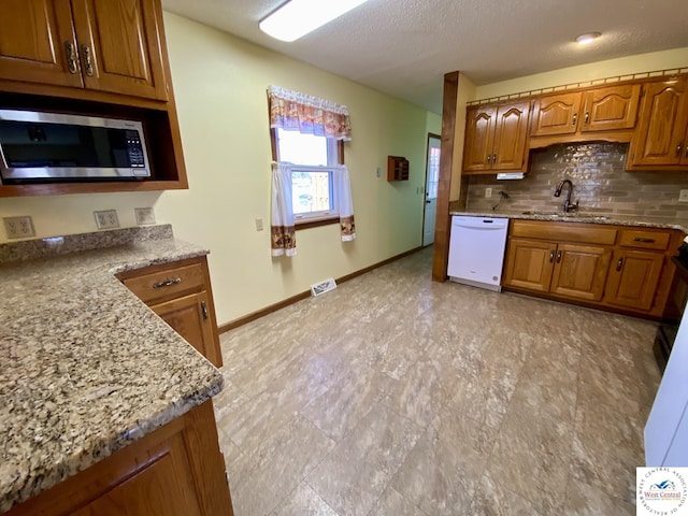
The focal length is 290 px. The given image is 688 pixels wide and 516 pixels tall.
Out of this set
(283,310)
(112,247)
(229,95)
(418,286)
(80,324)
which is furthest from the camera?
(418,286)

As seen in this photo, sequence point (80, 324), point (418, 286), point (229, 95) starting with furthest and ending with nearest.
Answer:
point (418, 286) > point (229, 95) > point (80, 324)

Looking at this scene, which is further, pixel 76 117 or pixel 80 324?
pixel 76 117

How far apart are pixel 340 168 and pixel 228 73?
1.35 metres

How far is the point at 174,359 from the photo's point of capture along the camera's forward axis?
646 mm

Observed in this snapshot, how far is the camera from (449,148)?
3.21m

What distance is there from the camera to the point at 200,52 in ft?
6.72

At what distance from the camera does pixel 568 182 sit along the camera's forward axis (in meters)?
3.09

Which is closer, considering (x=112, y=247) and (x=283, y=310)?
(x=112, y=247)

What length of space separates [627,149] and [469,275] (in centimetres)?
187

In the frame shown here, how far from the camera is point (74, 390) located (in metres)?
0.55

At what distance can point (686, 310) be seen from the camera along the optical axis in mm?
1170

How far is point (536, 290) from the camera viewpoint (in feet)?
9.95

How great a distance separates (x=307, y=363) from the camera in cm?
206

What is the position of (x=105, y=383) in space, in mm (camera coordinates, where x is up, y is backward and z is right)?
(-247, -575, -470)

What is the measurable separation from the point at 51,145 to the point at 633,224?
156 inches

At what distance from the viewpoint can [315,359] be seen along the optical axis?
2109 mm

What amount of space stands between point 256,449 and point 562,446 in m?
1.48

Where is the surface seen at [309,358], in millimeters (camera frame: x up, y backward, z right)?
(-733, -2123, -255)

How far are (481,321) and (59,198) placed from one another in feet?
10.3

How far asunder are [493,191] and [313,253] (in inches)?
92.8

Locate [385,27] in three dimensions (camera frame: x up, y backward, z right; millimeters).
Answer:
(1678, -2119, 301)

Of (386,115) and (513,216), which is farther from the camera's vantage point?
(386,115)
